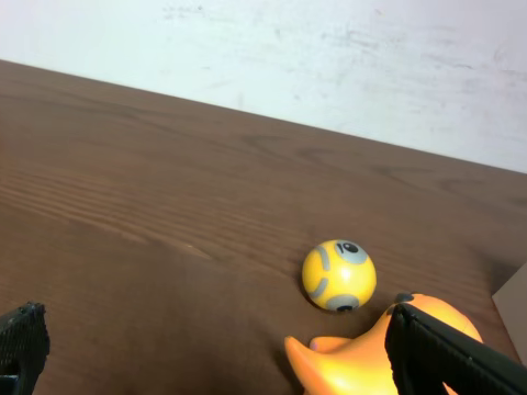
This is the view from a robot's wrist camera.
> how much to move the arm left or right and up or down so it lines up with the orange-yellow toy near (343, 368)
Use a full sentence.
The horizontal and vertical correction to target the orange-yellow toy near (343, 368) is 75 mm to the right and 103 mm down.
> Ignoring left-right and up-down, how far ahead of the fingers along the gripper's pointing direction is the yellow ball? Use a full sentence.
The approach-axis offset between the TCP and the yellow ball is 152 mm.
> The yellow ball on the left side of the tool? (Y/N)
N
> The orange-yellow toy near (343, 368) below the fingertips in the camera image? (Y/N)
Y.
